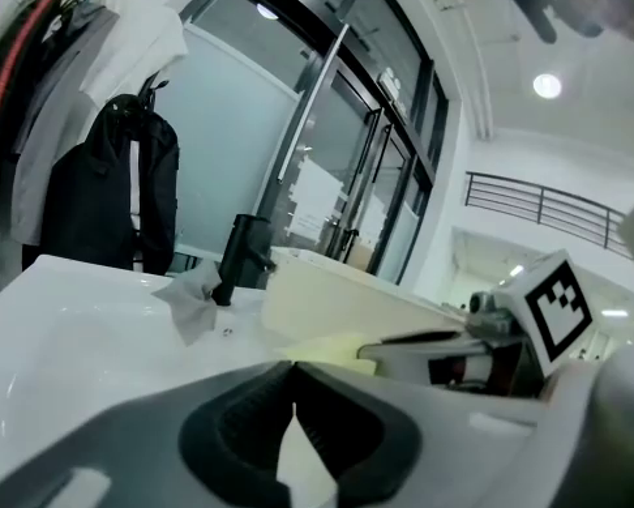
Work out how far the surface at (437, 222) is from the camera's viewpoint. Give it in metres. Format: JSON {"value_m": 2.915}
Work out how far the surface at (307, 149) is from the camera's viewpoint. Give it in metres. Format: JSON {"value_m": 1.329}
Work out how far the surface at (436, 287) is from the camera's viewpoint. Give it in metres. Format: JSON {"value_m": 3.959}
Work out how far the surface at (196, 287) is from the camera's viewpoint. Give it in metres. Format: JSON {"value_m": 0.288}
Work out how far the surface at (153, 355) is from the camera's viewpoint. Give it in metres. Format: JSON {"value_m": 0.199}
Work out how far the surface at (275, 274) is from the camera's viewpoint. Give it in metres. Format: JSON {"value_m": 0.324}
